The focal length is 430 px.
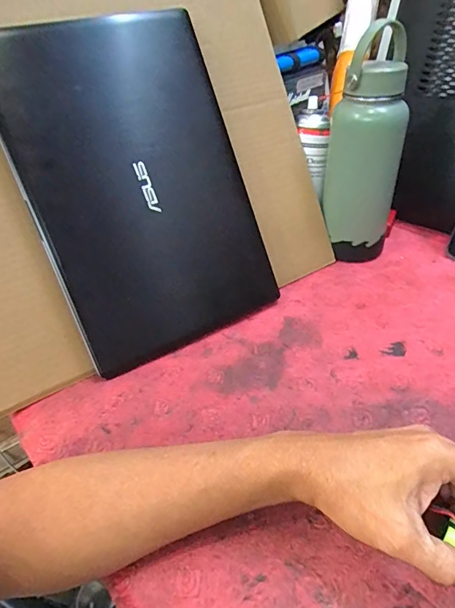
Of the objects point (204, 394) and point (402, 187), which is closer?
point (204, 394)

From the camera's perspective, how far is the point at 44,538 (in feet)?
0.866

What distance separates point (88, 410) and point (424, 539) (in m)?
0.279

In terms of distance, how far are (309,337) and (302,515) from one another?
0.205 meters

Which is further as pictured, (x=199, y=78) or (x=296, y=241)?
(x=296, y=241)

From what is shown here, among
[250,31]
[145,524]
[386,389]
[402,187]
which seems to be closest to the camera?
[145,524]

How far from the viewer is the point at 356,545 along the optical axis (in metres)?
0.284

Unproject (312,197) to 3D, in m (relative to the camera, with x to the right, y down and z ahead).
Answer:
(0.112, -0.140, 0.571)

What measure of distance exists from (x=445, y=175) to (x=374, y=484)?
50.6 centimetres

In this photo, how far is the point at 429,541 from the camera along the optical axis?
240mm

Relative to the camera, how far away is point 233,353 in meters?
0.451

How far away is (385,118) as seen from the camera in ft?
1.653

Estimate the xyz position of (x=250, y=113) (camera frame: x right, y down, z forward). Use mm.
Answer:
(27, -226, 516)

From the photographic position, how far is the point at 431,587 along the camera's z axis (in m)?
0.268

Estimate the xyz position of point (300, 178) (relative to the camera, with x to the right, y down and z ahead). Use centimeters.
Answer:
(9.4, -16.2, 55.9)

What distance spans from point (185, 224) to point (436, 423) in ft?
1.006

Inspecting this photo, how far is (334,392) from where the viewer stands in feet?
1.340

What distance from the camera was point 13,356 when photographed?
1.333 ft

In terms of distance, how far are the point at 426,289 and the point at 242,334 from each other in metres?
0.237

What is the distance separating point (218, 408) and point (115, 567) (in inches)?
6.08

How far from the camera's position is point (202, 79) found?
1.543 ft

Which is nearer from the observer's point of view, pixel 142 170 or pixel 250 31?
pixel 142 170

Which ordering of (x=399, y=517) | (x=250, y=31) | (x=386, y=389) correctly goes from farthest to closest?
(x=250, y=31) > (x=386, y=389) > (x=399, y=517)
